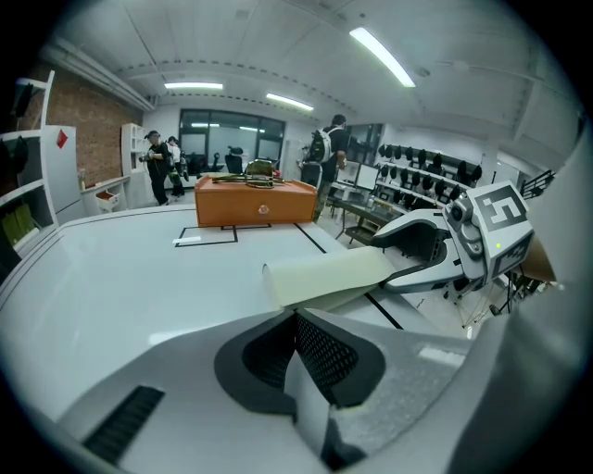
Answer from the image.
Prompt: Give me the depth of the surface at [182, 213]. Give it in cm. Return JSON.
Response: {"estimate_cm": 27.0}

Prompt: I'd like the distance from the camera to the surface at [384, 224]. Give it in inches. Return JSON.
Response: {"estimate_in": 43.6}

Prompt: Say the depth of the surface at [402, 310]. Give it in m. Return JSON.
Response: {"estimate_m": 0.134}

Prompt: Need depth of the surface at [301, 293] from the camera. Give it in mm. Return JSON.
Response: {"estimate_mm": 111}

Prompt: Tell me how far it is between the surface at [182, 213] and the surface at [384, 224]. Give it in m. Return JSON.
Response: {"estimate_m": 1.336}

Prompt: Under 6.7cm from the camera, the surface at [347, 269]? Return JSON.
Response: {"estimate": false}

